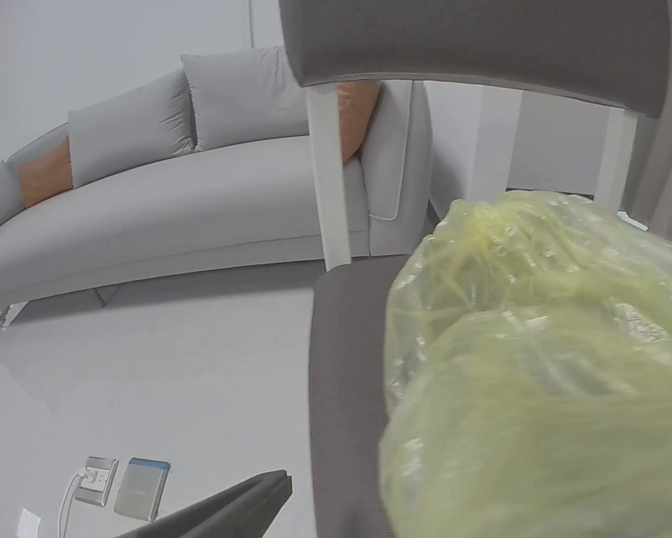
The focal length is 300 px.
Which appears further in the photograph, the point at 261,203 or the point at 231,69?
the point at 231,69

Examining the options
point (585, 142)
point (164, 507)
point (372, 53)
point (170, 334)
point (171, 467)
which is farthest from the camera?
point (585, 142)

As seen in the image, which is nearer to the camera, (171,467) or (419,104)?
(171,467)

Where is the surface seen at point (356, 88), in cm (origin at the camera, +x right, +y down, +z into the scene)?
(2.8, -40.6, 65.2)

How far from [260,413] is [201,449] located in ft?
0.516

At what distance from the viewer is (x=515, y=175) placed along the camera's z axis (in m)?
1.429

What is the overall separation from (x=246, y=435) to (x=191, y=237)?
0.597 meters

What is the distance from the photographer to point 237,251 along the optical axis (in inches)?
38.15

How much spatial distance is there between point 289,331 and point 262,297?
0.731ft

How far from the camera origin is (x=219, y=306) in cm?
104.0

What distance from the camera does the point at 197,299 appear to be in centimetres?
109.8

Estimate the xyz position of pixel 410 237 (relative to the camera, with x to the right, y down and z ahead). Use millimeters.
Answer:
(205, -92, 841)

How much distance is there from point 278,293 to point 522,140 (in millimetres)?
1370

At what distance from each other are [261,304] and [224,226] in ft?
0.904

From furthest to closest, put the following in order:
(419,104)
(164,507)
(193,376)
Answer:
(193,376) → (419,104) → (164,507)

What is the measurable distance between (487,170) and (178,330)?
1.068 metres

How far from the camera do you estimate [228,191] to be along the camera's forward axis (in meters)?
0.863

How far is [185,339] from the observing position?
923 mm

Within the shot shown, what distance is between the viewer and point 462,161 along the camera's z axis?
0.893 meters

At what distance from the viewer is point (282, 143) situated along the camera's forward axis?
1080mm

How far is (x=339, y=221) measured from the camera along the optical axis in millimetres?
328

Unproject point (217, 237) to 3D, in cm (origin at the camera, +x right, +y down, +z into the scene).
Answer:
(-35.4, -9.9, 92.5)

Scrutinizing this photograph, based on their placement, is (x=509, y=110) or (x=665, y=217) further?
(x=665, y=217)
